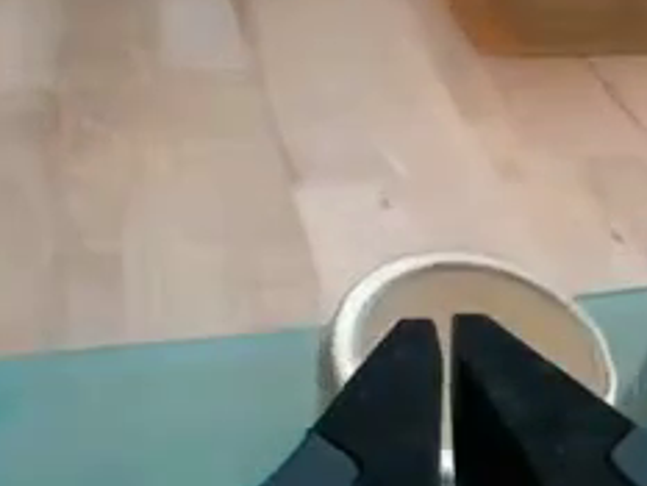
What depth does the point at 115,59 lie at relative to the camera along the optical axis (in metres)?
0.440

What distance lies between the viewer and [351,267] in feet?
1.161

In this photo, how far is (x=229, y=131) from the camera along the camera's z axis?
409 millimetres

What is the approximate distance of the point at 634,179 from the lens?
1.360 ft

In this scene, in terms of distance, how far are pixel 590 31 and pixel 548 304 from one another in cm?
32.1

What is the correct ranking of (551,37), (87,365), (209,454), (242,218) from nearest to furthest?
1. (87,365)
2. (209,454)
3. (242,218)
4. (551,37)

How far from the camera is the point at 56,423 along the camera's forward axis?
9.28 inches

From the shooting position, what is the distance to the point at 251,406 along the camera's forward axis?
25.2cm

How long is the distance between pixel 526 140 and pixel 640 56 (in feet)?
0.389

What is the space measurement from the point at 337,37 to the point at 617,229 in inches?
7.16

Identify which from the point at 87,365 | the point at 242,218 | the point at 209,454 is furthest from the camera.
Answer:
the point at 242,218

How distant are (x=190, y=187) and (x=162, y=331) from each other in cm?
7.8

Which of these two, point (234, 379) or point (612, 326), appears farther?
point (612, 326)

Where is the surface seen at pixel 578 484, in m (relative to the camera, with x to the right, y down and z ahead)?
(0.019, 0.018, 0.066)

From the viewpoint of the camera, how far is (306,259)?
1.167 ft

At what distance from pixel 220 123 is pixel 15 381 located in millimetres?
211

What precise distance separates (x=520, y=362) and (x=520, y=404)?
1.2 centimetres

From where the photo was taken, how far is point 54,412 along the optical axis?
233mm

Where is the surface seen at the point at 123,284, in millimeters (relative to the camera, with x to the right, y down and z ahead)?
(-73, 15, 336)

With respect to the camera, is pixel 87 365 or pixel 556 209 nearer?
pixel 87 365

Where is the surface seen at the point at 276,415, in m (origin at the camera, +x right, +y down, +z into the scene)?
(-0.013, 0.048, 0.258)

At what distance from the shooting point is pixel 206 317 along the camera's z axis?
0.329 metres

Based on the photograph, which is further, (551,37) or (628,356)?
(551,37)
